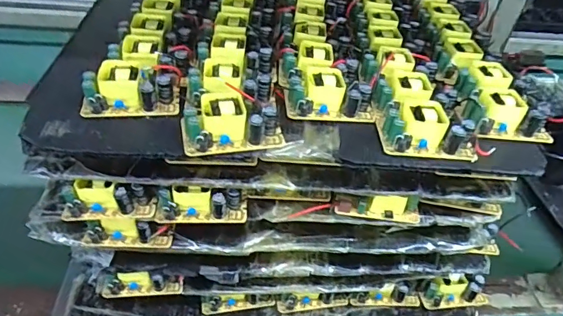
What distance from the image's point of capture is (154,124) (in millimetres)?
298

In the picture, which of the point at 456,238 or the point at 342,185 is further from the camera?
the point at 456,238

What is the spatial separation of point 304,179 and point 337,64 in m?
0.09

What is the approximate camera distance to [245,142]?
27.9 cm

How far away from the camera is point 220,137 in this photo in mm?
274

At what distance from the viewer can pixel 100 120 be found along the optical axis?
0.954ft

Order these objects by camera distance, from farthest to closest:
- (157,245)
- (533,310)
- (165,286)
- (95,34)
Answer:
(533,310) > (95,34) > (165,286) > (157,245)

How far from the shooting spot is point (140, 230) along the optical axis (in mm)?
312

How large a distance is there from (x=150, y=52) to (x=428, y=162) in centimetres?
21.2

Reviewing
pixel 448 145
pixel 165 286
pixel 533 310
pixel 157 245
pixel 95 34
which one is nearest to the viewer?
pixel 448 145

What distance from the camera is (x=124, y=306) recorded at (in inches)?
14.78

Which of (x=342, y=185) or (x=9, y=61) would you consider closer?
(x=342, y=185)

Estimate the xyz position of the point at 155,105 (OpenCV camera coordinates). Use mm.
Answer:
(-86, -36, 299)

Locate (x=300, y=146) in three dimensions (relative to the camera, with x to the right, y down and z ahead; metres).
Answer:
(0.013, -0.007, 0.286)

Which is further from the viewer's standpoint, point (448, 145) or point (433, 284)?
point (433, 284)

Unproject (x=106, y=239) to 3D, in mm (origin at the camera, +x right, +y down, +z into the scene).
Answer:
(-128, 59, 317)

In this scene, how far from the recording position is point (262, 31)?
35.5 centimetres

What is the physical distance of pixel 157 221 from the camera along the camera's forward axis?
0.31 meters

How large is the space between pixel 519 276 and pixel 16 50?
0.90 m

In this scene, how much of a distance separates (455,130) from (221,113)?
0.493ft

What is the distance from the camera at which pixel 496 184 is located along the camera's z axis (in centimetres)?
31.9

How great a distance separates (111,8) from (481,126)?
0.35 meters

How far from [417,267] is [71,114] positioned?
0.948 feet
